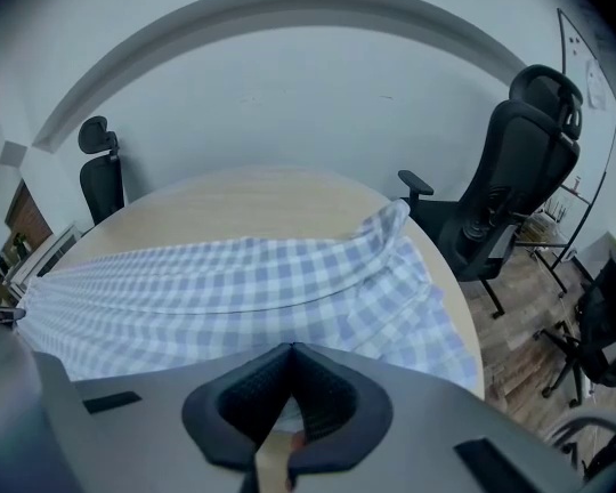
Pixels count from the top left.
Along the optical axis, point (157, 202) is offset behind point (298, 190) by 74 millimetres.
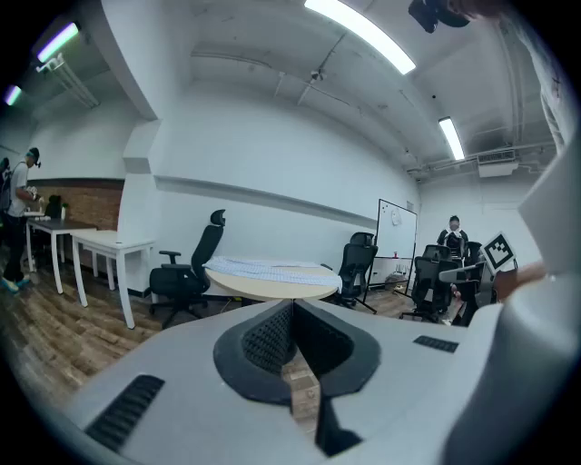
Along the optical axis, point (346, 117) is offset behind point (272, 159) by 251 millimetres.
